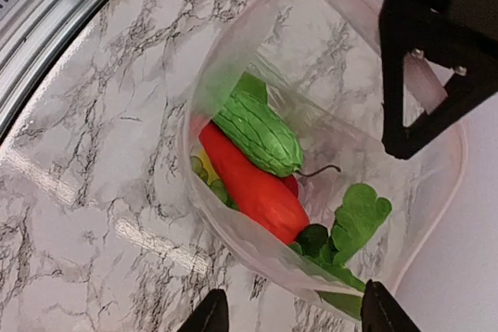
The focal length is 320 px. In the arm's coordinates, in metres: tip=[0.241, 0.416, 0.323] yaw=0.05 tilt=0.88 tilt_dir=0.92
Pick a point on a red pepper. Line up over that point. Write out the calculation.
Red pepper: pixel (261, 195)
Where the gripper would land: (126, 224)
Gap right in the picture ~ 0.073 m
Gap up in the picture ~ 0.037 m
Picture right, in the arm's axes = (cos(yaw), sin(yaw)) = (cos(0.05), sin(0.05)) = (0.999, 0.050)
Picture up, in the arm's axes = (-sin(yaw), cos(yaw)) = (-0.050, 0.999)
Move = gap right * picture right + gap up * picture up = 0.073 * (0.999, 0.050) + 0.037 * (-0.050, 0.999) = (0.071, 0.041) m
Target = tip + move = (0.241, 0.416) + (0.071, 0.041) = (0.312, 0.457) m
Distance to move = sqrt(0.071**2 + 0.041**2) = 0.082 m
Lined up before the move (within 0.02 m)? 0.082 >= 0.02, so no
